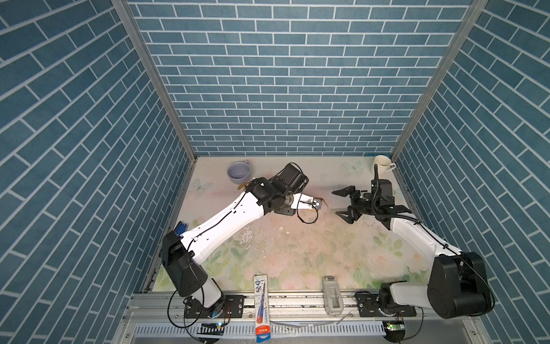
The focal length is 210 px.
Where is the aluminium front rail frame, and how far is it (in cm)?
(298, 317), 73.6 cm
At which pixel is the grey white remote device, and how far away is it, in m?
(333, 303), 0.719 m
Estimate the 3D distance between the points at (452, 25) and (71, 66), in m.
1.226
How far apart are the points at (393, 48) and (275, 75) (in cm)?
48.3
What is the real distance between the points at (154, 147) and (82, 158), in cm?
34.2
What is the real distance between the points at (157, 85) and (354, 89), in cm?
87.3
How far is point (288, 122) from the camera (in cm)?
110.1
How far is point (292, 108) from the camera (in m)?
1.034
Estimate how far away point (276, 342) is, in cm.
68.7
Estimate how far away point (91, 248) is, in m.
0.611
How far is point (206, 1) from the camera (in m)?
0.722
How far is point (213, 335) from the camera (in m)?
0.710
